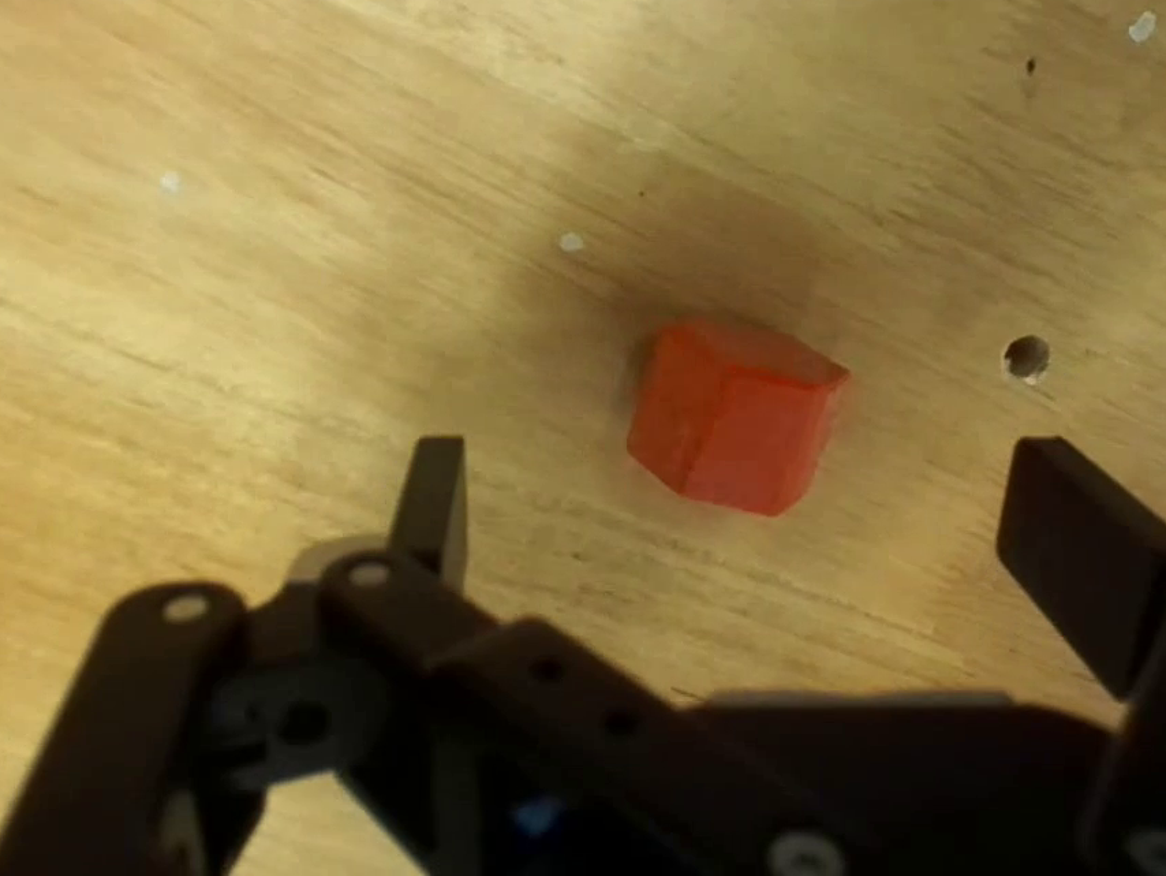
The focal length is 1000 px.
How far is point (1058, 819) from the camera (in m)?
0.082
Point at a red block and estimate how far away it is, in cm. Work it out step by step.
Pixel: (737, 424)
Edge pixels: (638, 379), (824, 448)
Size in pixels = √((824 − 638)² + (448 − 379)²) = 198 px
Physical size ≈ 3.8 cm
Depth = focal length × physical size / size in pixels = 1000 × 3.8 / 198 = 19.2 cm
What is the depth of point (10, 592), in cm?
23.9
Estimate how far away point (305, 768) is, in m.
0.115
